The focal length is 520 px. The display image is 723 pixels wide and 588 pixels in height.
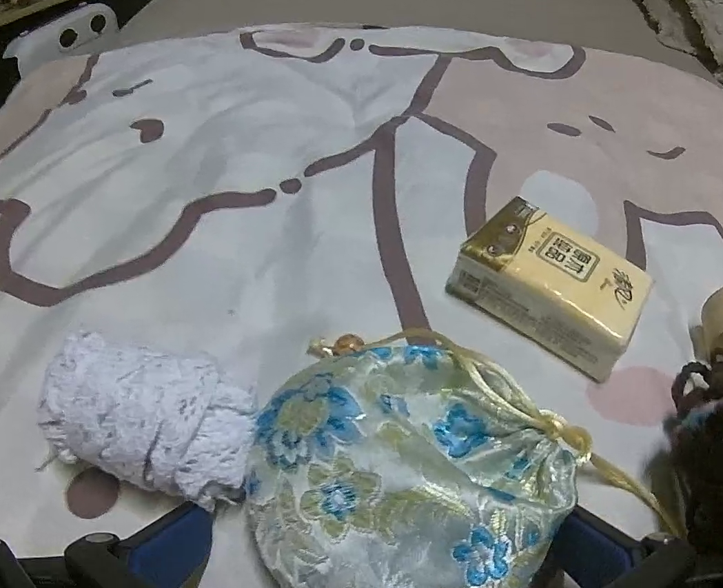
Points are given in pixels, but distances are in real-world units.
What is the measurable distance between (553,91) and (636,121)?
2.66 inches

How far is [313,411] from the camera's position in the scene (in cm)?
13.1

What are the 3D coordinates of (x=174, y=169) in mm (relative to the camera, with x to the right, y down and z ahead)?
(-106, -74, 275)

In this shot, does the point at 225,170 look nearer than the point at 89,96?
Yes

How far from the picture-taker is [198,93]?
0.344 m

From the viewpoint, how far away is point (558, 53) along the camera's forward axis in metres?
0.398

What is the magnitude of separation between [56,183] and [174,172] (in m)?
0.078

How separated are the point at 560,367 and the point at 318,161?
170 mm

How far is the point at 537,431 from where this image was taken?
0.136 metres

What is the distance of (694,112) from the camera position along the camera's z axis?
0.353 meters

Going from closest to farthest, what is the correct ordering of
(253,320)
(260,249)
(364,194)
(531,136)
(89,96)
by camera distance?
(253,320)
(260,249)
(364,194)
(531,136)
(89,96)

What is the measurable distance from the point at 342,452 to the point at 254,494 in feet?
0.090

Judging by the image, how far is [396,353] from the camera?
5.77 inches

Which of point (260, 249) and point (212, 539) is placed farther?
point (260, 249)

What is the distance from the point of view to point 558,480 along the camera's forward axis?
0.126 meters

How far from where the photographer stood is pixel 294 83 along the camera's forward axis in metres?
0.353

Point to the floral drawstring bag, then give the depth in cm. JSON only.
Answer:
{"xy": [409, 496], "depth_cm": 11.7}

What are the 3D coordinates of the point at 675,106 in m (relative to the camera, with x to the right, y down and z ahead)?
(0.259, -0.172, 0.357)
